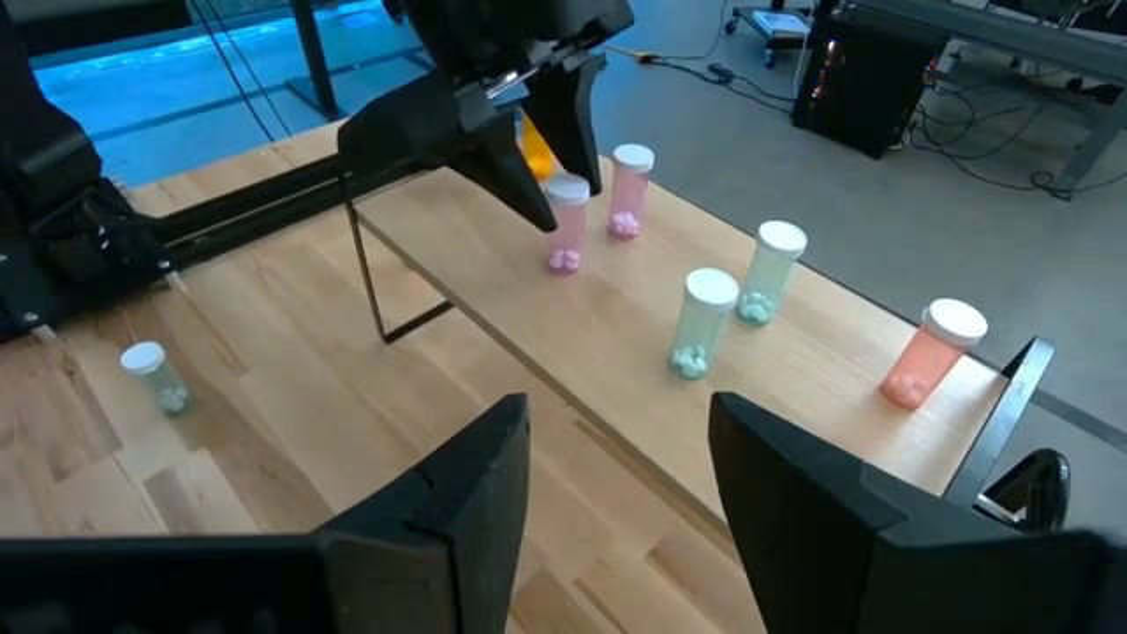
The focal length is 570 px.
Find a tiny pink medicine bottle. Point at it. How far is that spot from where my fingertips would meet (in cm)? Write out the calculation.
Where the fingertips would meet: pixel (630, 413), depth ~ 10.9 cm
Tiny pink medicine bottle: pixel (953, 324), depth ~ 27.5 cm
Forward = object depth - fingertip depth = 27.5 - 10.9 = 16.6 cm
Right of the fingertips ~ 17.3 cm
Down from the fingertips ~ -1.4 cm
Distance = sqrt(forward**2 + right**2 + down**2) = sqrt(16.6**2 + 17.3**2 + (-1.4)**2) = 24.0 cm
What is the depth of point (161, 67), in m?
2.90
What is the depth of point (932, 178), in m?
2.46
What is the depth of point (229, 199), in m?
0.64
